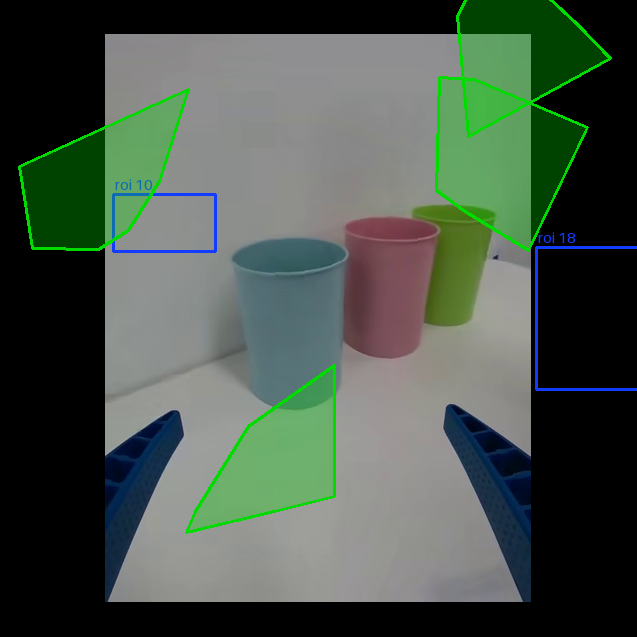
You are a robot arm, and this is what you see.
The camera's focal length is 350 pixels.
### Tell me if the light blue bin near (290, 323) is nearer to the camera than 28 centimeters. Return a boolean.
False

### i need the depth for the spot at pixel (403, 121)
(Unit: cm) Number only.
68.6

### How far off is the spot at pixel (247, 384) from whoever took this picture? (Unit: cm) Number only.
59.5

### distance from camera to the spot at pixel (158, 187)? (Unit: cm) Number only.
49.1

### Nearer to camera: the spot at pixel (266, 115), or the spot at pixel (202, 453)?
spot at pixel (202, 453)

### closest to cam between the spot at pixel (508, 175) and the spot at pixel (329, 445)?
spot at pixel (329, 445)

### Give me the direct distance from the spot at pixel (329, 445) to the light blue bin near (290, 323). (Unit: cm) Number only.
17.4

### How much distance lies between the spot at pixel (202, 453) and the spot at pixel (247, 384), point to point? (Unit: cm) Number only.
15.0

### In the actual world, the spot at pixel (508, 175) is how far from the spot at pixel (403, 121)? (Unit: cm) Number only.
45.3

